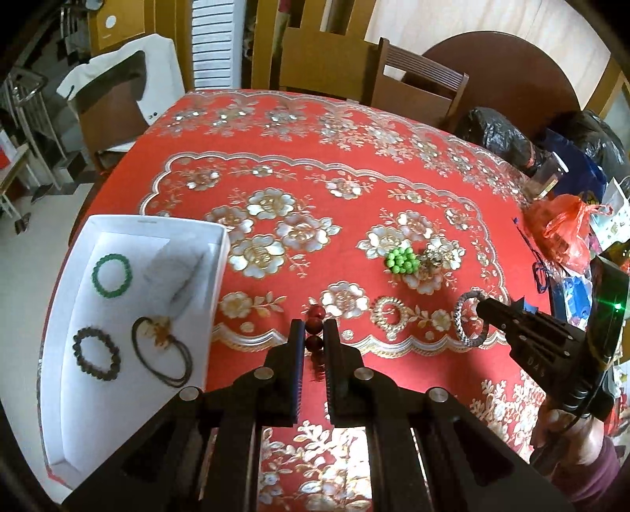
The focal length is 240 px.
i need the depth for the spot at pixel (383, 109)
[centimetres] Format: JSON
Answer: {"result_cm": 76.4}
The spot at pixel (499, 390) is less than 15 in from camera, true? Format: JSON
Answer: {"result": true}
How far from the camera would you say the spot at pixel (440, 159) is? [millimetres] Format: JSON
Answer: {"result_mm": 443}
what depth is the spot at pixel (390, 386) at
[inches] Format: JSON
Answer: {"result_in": 2.8}
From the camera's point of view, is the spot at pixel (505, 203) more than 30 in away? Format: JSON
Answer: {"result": false}
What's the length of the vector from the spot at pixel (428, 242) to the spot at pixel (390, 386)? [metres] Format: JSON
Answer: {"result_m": 0.290}
